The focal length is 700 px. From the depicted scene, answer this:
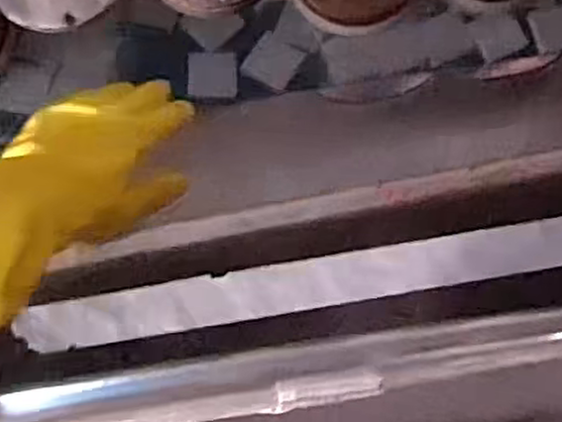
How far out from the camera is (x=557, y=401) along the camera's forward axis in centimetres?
108.1

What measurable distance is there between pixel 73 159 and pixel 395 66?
0.355 meters

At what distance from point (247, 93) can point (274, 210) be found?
205 millimetres

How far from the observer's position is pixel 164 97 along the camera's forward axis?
0.574 meters

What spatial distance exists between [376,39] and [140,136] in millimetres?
291

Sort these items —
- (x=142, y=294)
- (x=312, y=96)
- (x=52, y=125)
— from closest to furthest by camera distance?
1. (x=52, y=125)
2. (x=312, y=96)
3. (x=142, y=294)

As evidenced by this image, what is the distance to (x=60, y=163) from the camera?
1.528 ft

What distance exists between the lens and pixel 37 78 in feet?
2.225

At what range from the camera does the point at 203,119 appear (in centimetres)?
69.2

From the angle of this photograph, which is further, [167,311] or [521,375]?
[167,311]

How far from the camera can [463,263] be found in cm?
133.0

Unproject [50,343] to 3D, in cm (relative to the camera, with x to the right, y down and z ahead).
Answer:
(-38.0, 21.8, 115.2)

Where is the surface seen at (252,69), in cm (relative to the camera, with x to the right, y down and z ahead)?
(-2.8, -13.7, 69.2)

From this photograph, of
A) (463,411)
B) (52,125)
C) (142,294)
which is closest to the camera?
(52,125)

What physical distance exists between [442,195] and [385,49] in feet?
0.718

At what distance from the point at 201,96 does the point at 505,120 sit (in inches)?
11.82

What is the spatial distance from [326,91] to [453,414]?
2.063ft

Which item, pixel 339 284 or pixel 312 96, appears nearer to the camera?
pixel 312 96

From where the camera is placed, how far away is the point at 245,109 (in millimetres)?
700

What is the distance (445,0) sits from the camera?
67.6 centimetres

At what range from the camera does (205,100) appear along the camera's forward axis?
69.2cm

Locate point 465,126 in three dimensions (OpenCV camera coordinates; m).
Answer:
(0.183, -0.084, 0.698)

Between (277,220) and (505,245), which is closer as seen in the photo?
(277,220)
